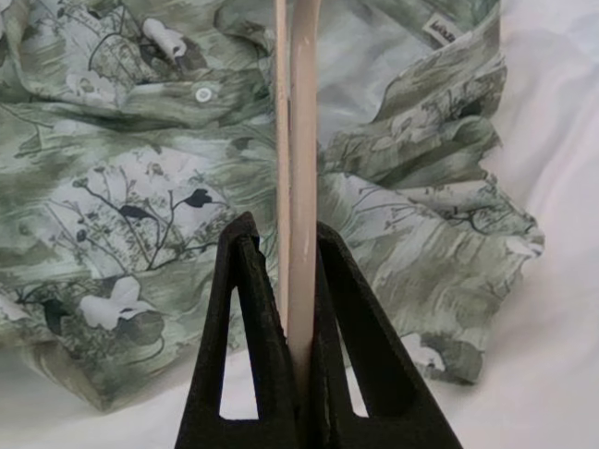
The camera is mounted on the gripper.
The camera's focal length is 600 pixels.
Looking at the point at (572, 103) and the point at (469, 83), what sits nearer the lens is the point at (469, 83).
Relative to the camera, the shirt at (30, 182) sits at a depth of 40.0 centimeters.
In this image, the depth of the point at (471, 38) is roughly 35.3 centimeters.
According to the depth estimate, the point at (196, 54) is 46.2 centimeters from the camera.
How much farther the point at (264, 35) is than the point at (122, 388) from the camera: 14.2 centimeters.
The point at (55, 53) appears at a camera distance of 46.4 centimeters.
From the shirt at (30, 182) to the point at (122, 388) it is 16.6 centimeters.
